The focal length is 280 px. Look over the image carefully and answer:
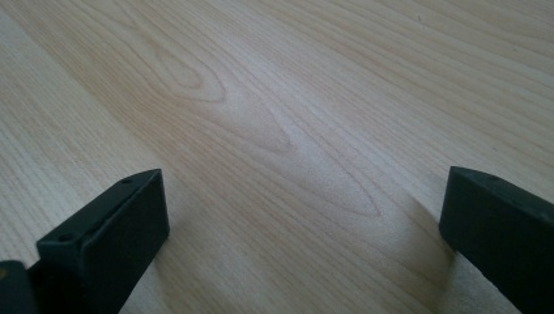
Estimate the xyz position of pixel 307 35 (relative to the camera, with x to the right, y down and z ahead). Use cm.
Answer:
(1.6, -6.0, 14.0)

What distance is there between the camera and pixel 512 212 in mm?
63

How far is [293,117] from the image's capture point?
11.8 centimetres

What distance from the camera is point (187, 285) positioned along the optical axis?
89 millimetres

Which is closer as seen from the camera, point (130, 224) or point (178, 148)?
point (130, 224)

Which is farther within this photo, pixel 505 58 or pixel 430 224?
pixel 505 58

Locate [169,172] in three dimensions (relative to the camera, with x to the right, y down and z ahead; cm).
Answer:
(-4.0, 0.5, 10.6)

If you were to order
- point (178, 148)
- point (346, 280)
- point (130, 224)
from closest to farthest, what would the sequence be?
1. point (130, 224)
2. point (346, 280)
3. point (178, 148)

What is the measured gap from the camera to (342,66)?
13.1 cm

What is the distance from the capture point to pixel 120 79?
127 mm

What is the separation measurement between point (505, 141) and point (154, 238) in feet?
0.440

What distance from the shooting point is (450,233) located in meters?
0.089

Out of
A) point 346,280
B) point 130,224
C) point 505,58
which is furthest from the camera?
point 505,58

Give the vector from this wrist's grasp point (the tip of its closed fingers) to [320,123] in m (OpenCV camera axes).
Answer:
(0.009, -0.022, 0.004)

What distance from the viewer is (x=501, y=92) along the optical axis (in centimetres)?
12.5

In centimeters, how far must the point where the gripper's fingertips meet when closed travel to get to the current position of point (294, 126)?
2.1

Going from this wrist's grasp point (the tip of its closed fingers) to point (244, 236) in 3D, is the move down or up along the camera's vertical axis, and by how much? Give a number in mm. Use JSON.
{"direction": "down", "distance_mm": 18}

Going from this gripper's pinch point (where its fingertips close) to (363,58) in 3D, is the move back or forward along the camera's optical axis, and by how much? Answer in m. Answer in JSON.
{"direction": "forward", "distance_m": 0.021}

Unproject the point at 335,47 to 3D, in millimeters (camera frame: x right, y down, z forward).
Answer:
(29, -53, 136)

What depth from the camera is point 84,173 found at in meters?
0.106

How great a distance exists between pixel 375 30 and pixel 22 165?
0.165 metres

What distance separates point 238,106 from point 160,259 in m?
0.065

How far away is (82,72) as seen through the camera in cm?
12.8

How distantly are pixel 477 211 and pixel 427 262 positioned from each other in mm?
29

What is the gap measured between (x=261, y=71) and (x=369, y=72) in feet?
0.160

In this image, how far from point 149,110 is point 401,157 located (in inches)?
4.11
